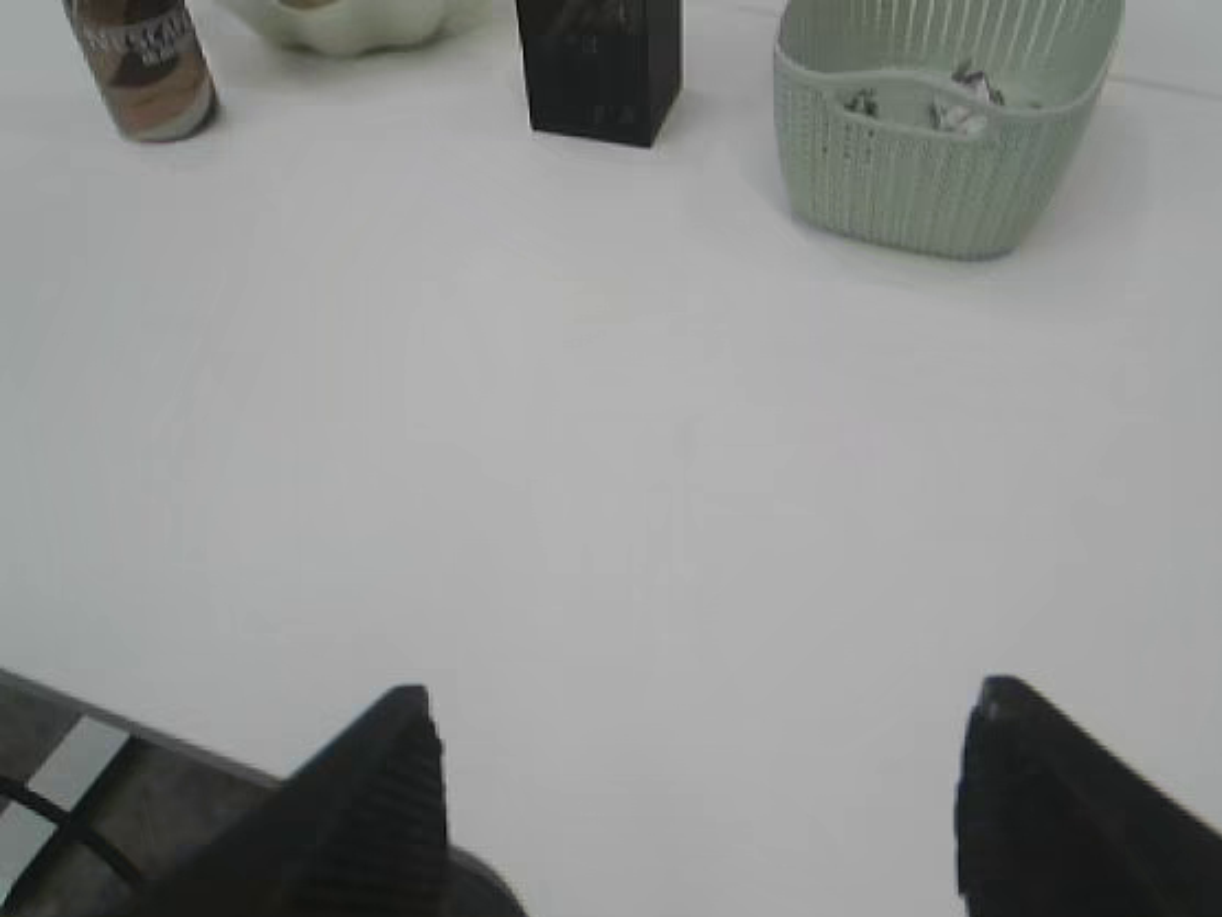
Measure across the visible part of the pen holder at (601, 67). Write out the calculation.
Real size: about 9.2 cm
Edge pixels: (524, 74), (682, 74)
Size in pixels = 682 - 524 = 158 px
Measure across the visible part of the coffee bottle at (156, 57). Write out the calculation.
Real size: about 5.6 cm
Edge pixels: (95, 80), (198, 42)
Size in pixels = sqrt((198 - 95)^2 + (80 - 42)^2) = 110 px
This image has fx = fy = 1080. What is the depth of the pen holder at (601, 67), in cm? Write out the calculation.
Distance = focal length * real size / size in pixels = 1080 * 9.2 / 158 = 62.9 cm
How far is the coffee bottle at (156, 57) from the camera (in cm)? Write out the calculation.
Distance = focal length * real size / size in pixels = 1080 * 5.6 / 110 = 55.0 cm
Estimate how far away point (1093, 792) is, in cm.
9.1
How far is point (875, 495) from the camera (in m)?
0.44
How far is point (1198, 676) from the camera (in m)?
0.39
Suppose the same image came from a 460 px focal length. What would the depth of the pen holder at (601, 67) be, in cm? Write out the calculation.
Distance = focal length * real size / size in pixels = 460 * 9.2 / 158 = 26.8 cm
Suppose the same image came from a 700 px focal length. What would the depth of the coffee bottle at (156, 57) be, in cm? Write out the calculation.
Distance = focal length * real size / size in pixels = 700 * 5.6 / 110 = 35.6 cm
